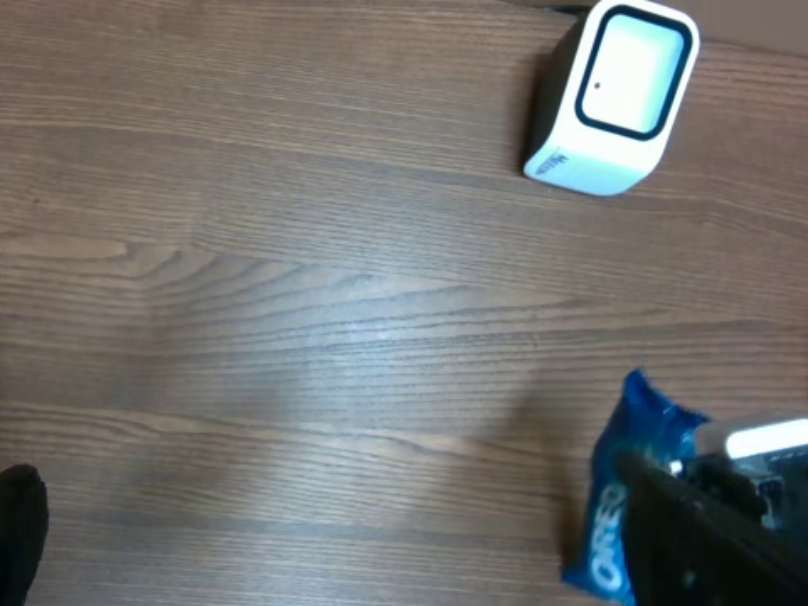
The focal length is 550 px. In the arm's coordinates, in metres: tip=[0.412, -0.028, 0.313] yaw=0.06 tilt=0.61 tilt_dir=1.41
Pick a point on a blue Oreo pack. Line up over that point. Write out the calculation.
Blue Oreo pack: pixel (652, 426)
Spot straight below the gripper: (258, 405)
Gap right in the image ≈ 0.231 m
Gap up in the image ≈ -0.006 m
Image right, in the arm's axes = (cos(yaw), sin(yaw)) = (cos(0.06), sin(0.06)) = (0.998, 0.060)
Image up, in the arm's axes = (-sin(yaw), cos(yaw)) = (-0.060, 0.998)
Move = gap right × image right + gap up × image up = 0.231 × (0.998, 0.060) + (-0.006) × (-0.060, 0.998) = (0.231, 0.008) m
Target = tip + move = (0.412, -0.028) + (0.231, 0.008) = (0.643, -0.020) m
Distance to move = √(0.231² + 0.008²) = 0.231 m
Lined up before the move (within 0.02 m)? 0.231 ≥ 0.02, so no
